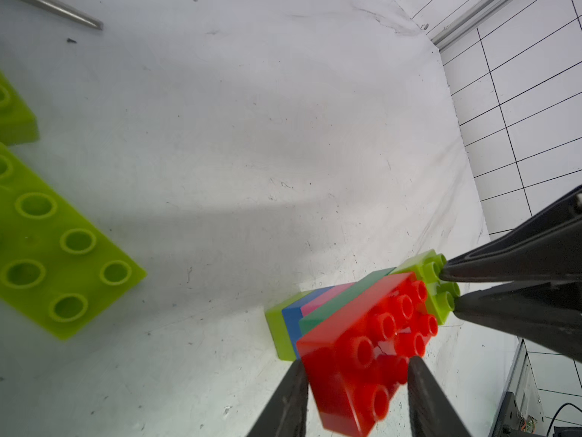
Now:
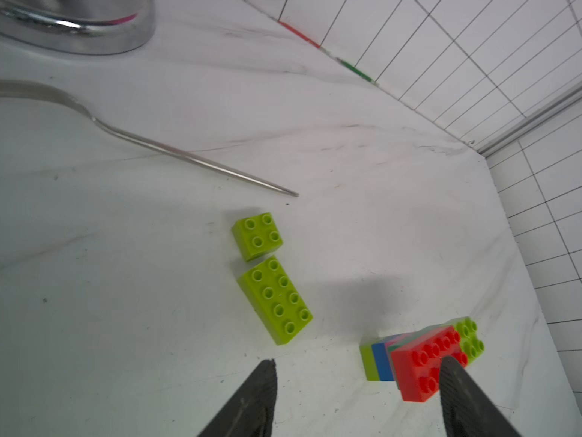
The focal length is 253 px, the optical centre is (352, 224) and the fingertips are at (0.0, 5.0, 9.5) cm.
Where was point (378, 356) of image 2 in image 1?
[292, 328]
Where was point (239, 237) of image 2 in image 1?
out of view
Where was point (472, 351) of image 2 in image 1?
[449, 300]
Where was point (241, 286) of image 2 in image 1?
out of view
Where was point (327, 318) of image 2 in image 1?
[199, 266]
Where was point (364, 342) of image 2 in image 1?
[273, 303]
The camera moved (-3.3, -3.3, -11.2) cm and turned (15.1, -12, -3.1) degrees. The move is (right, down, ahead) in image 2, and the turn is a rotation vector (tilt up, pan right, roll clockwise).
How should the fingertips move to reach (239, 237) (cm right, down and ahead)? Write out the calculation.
Match in image 1: out of view, so can't triangulate
Depth by eye: about 22.0 cm
Right of the camera = (x - centre x) * depth / focal length = (239 - 352) * 22.0 / 253 = -9.8 cm
Down from the camera = (y - centre y) * depth / focal length = (237 - 224) * 22.0 / 253 = 1.1 cm
Offset = (right, down, depth) - fingertips = (-9.8, 1.1, 22.0) - (0.0, 5.0, 9.5) = (-9.8, -3.9, 12.5) cm
Would the fingertips close on that exact spot? no
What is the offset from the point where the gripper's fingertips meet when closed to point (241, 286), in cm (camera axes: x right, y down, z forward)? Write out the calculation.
Match in image 1: out of view, so can't triangulate
Depth by eye: about 21.6 cm
Right of the camera: about -9.5 cm
Down from the camera: about 4.9 cm
Offset = (right, down, depth) - fingertips = (-9.5, 4.9, 21.6) - (0.0, 5.0, 9.5) = (-9.5, -0.1, 12.1) cm
Would the fingertips close on that exact spot? no
